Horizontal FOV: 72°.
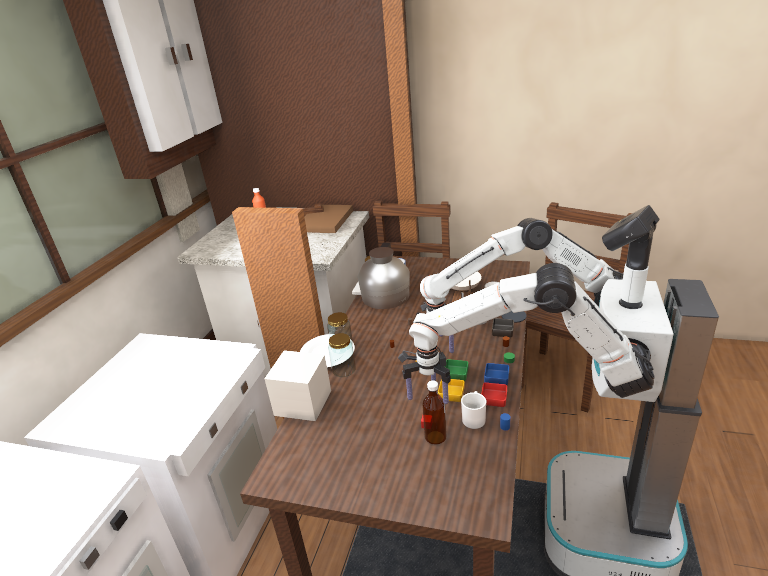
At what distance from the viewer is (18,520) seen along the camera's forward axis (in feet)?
4.96

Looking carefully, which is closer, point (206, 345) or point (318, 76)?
point (206, 345)

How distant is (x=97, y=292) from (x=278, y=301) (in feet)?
3.33

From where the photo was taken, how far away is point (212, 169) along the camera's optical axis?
340.9 centimetres

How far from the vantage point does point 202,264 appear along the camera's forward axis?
291.2cm

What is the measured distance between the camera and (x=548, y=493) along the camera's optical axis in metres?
2.18

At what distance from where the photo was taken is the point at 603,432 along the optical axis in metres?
2.77

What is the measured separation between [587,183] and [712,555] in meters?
1.94

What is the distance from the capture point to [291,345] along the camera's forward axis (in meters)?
2.70

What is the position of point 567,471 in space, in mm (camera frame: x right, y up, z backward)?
(784, -784, -2268)

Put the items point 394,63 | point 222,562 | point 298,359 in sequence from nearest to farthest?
1. point 298,359
2. point 222,562
3. point 394,63

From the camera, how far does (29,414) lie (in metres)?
2.45

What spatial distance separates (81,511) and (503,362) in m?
1.54

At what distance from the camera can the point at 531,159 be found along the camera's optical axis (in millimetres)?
3102

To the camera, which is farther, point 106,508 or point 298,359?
point 298,359

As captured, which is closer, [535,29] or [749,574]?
[749,574]

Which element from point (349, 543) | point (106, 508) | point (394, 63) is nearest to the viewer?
point (106, 508)

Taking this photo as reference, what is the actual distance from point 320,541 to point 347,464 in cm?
82.1

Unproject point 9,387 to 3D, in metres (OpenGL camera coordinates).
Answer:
(-1.653, -0.439, -2.344)

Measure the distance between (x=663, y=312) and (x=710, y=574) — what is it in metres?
1.24

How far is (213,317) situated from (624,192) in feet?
8.24

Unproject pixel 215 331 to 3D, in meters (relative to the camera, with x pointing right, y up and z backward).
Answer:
(-1.022, -0.264, -3.220)

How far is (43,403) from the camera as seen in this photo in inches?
98.98
